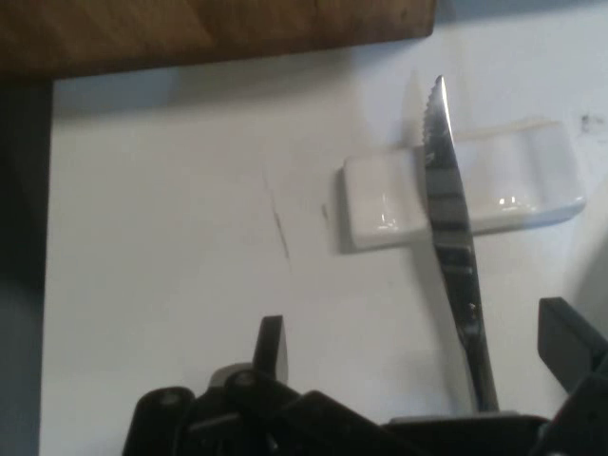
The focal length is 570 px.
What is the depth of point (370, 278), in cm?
27.8
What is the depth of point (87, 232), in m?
0.305
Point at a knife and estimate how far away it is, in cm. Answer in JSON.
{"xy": [455, 246], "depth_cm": 26.2}
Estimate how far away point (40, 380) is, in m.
0.304
